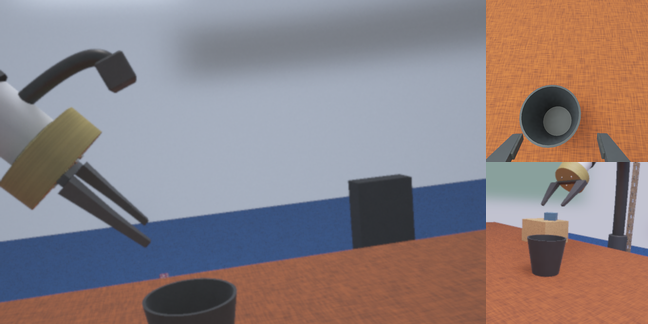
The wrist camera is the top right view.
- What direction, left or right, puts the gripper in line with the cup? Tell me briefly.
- Hmm, left.
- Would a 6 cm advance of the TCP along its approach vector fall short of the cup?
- yes
